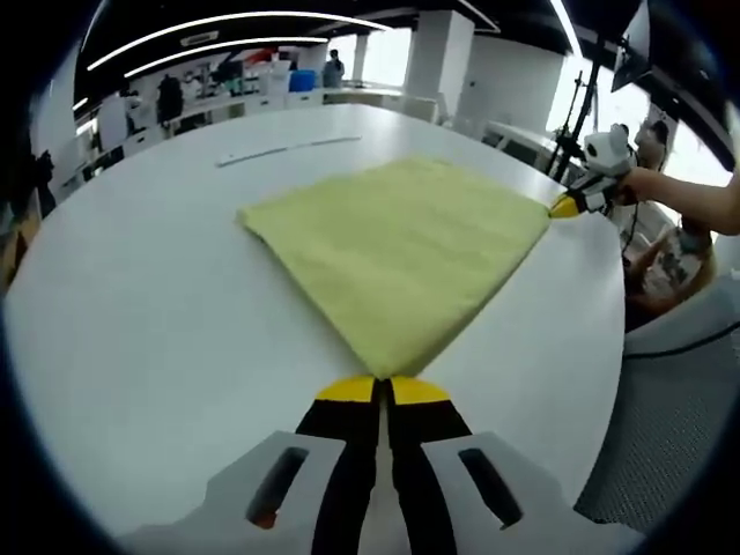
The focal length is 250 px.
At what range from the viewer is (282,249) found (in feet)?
0.591

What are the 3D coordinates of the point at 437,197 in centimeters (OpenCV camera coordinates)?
(6.7, -8.9, 27.6)

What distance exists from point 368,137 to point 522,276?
17.40 inches

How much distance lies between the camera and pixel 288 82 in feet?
5.579

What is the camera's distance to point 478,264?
0.641 feet

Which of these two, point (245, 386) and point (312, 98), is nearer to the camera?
point (245, 386)

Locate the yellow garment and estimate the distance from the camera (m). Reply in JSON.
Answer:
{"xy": [393, 249], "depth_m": 0.194}

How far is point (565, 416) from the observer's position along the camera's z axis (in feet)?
0.356

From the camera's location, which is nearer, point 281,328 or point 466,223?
point 281,328

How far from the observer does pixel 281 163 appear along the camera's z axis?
32.7cm

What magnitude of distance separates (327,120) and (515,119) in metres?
4.554

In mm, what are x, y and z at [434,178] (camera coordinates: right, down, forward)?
(76, -132, 324)

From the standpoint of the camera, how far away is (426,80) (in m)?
3.177

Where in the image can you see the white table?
[150,301]

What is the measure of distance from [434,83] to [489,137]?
2108 mm

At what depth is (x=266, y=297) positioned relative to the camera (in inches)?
6.02

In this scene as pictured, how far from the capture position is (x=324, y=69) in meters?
3.106

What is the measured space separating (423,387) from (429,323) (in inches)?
2.18

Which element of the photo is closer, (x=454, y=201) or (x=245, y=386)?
(x=245, y=386)
